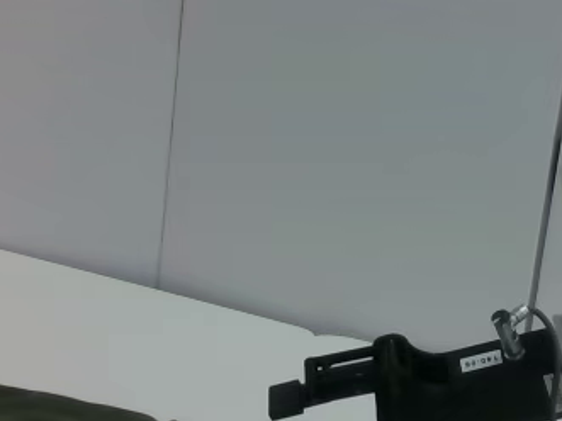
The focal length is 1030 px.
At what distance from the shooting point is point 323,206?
0.940m

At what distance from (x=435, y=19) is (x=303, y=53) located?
126mm

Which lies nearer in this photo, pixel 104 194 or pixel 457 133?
pixel 457 133

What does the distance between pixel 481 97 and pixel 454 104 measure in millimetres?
24

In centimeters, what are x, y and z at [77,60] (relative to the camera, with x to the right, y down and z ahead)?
(-20.8, -15.3, 105.9)

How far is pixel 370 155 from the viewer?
3.001 ft

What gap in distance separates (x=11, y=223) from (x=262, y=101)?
1.110 ft

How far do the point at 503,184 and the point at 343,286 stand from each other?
0.173 m

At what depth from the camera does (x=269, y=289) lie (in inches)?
38.35

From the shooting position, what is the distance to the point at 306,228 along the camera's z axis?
950mm

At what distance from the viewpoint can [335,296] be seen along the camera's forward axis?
0.941 metres

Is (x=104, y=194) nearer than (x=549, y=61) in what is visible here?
No

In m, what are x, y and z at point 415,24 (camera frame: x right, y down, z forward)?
(0.113, -0.158, 0.889)

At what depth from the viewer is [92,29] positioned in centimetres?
104.7

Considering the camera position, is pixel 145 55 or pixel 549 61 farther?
pixel 145 55

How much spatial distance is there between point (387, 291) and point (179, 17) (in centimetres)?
33.1

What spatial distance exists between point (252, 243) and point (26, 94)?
308 millimetres

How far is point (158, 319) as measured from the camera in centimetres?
91.3

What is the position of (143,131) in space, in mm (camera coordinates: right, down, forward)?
(-136, -78, 1027)

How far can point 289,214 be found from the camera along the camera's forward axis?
0.958 meters

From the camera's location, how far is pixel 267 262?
3.191ft
